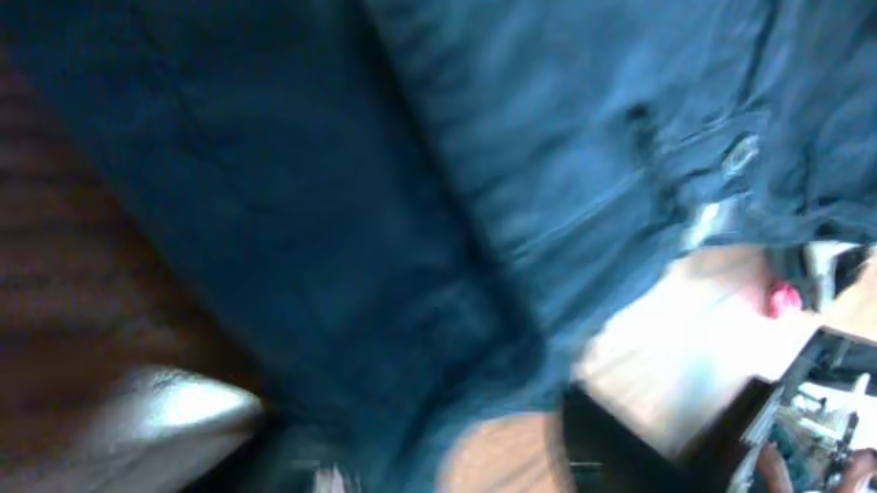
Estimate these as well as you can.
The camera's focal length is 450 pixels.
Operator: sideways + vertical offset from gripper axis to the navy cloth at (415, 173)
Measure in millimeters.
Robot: 5mm left, then 44mm up
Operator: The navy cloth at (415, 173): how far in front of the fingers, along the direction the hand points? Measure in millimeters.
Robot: ~23mm
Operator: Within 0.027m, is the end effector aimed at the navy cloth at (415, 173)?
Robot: no
